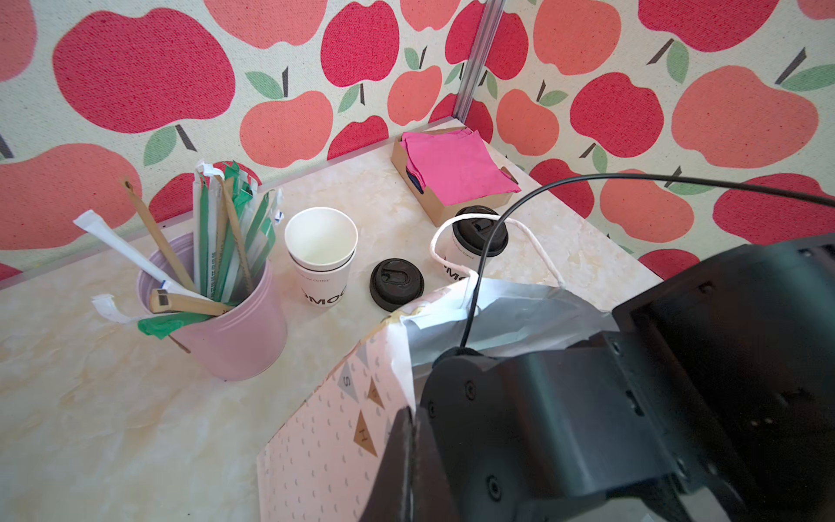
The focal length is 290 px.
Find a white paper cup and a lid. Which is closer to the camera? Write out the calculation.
White paper cup: at (320, 232), depth ≈ 39.9 cm
Lid: at (395, 289), depth ≈ 45.8 cm
Compare the depths: 39.9 < 45.8
Answer: white paper cup
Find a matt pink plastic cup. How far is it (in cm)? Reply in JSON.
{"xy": [236, 343], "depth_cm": 29.9}
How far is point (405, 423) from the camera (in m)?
0.08
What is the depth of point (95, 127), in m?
0.37
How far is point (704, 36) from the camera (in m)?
0.50
